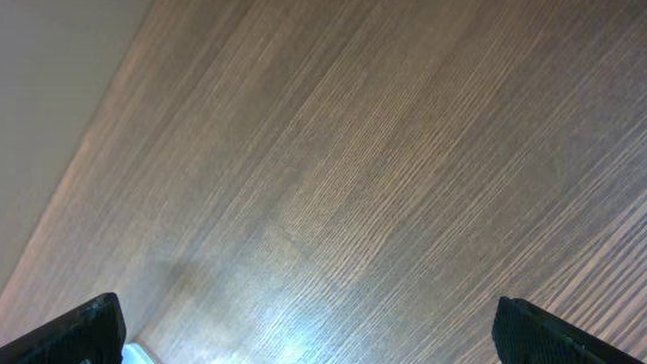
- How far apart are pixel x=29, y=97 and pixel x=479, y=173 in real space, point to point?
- 476 millimetres
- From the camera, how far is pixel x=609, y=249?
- 271 millimetres
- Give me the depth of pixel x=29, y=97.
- 425 millimetres
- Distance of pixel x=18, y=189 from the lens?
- 480 millimetres
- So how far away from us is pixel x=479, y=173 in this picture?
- 306 millimetres
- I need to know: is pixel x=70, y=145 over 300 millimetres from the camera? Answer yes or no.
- Yes
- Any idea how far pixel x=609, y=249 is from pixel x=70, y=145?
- 577 millimetres
